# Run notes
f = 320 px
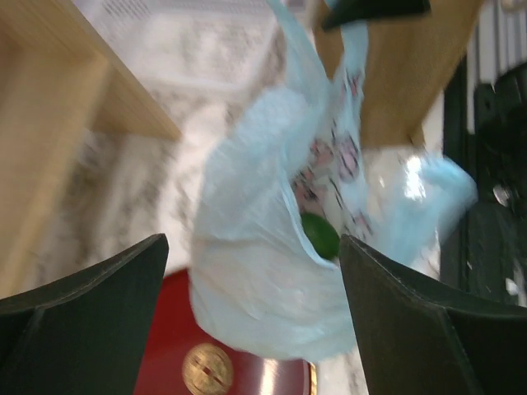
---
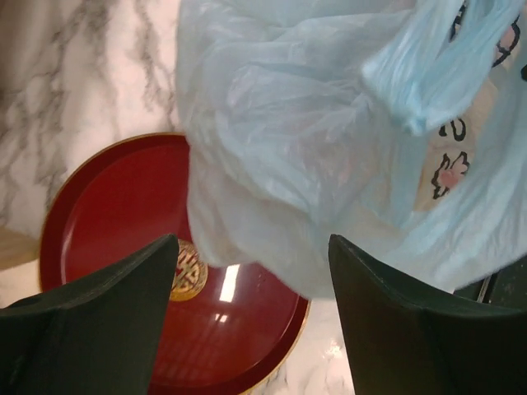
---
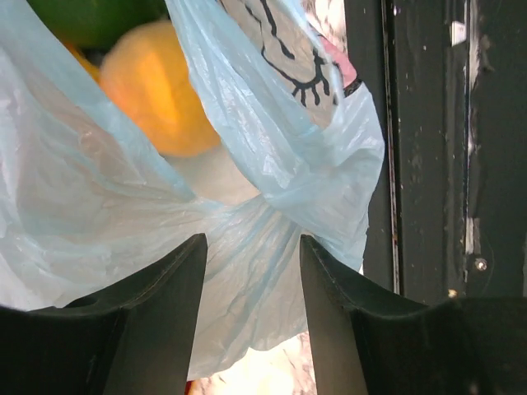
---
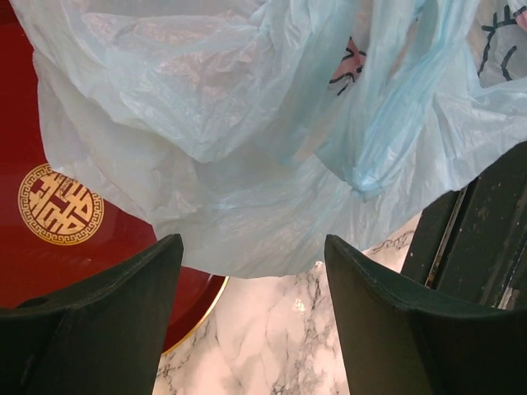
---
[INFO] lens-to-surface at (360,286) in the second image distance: 10.3cm
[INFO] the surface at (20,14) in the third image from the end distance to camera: 36.3cm
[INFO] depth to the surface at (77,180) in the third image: 18.1cm
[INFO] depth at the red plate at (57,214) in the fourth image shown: 26.9cm
